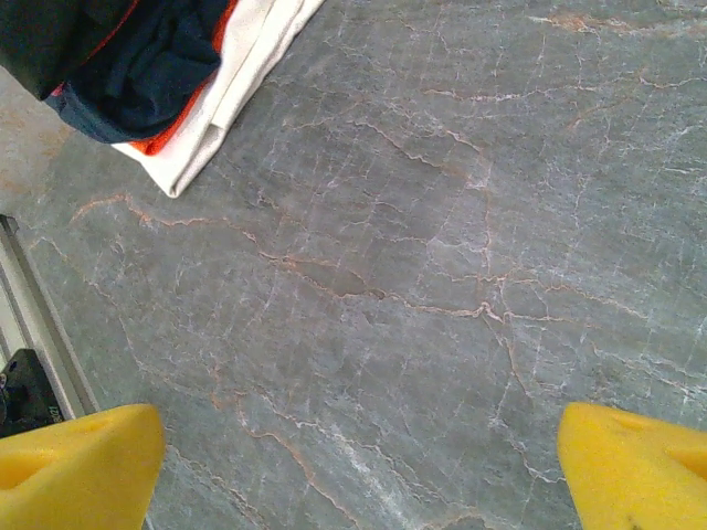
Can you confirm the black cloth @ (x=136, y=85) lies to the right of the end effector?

no

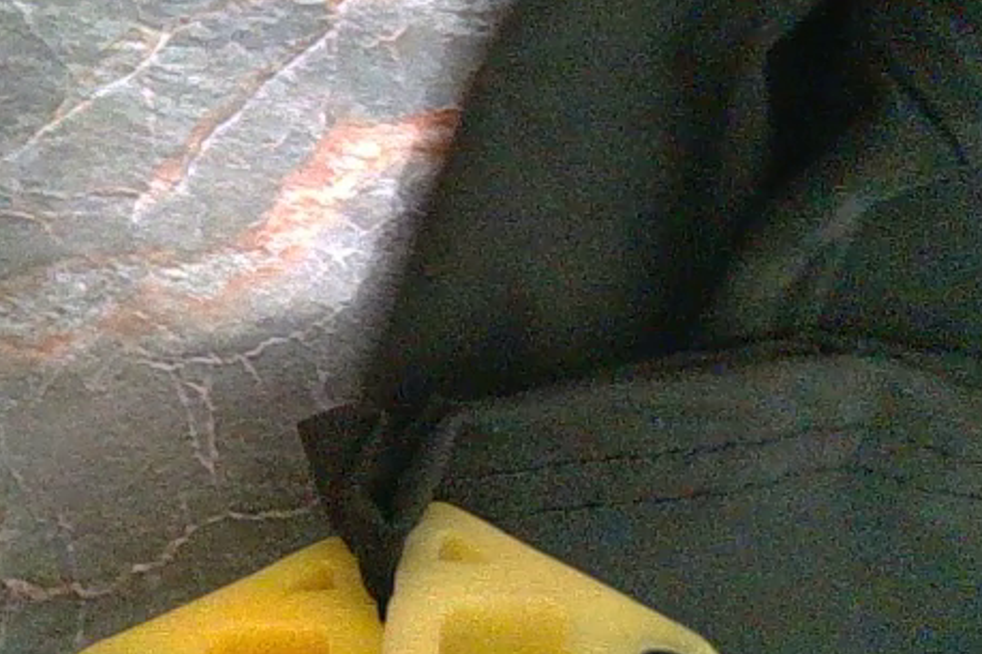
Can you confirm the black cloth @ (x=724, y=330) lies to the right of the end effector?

yes

